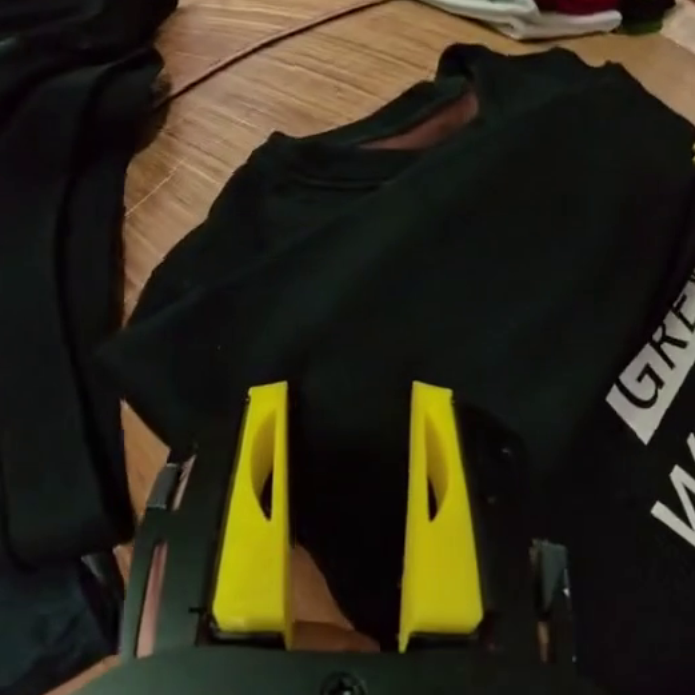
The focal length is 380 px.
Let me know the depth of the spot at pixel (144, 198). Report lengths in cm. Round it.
22 centimeters
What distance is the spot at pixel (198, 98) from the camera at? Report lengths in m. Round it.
0.26 meters
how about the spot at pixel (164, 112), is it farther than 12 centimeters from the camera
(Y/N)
Y
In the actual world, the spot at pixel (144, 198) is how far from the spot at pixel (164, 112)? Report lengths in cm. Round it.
10 centimeters
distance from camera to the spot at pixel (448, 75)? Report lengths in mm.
238 millimeters
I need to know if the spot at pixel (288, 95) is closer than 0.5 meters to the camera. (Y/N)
Y
